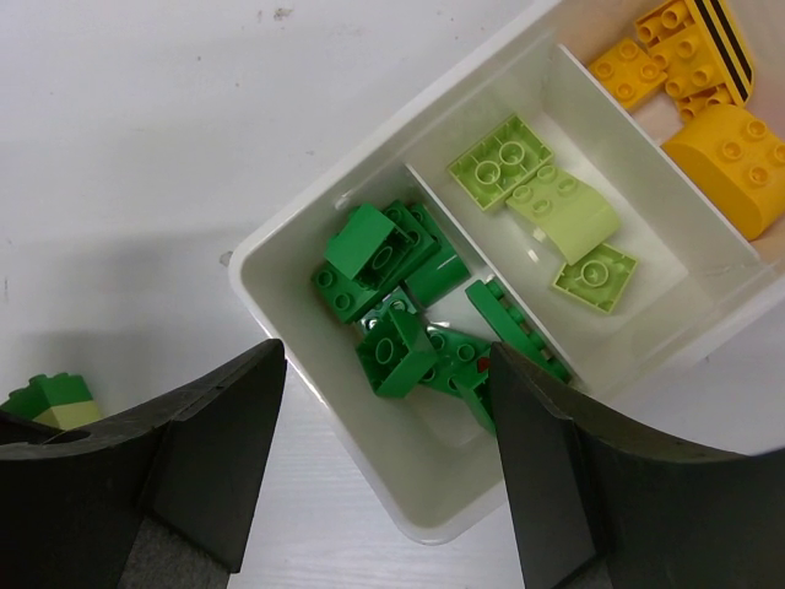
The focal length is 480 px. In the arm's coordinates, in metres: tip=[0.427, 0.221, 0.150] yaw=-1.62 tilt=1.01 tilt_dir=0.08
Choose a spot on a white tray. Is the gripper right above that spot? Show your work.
White tray: pixel (325, 399)
Spot straight below the gripper: (426, 353)
Gap right in the image ~ -0.032 m
Gap up in the image ~ -0.019 m
Image right, in the arm's axes = (cos(yaw), sin(yaw)) = (cos(-1.62), sin(-1.62)) = (-0.049, -0.999)
Image up, in the arm's axes = (-sin(yaw), cos(yaw)) = (0.999, -0.049)
Move = gap right * image right + gap up * image up = -0.032 * (-0.049, -0.999) + (-0.019) * (0.999, -0.049) = (-0.017, 0.033) m
New position = tip + move = (0.427, 0.221) + (-0.017, 0.033) = (0.410, 0.254) m
Distance to move = sqrt((-0.017)**2 + 0.033**2) = 0.037 m
Lined up (within 0.02 m)? 0.037 >= 0.02, so no
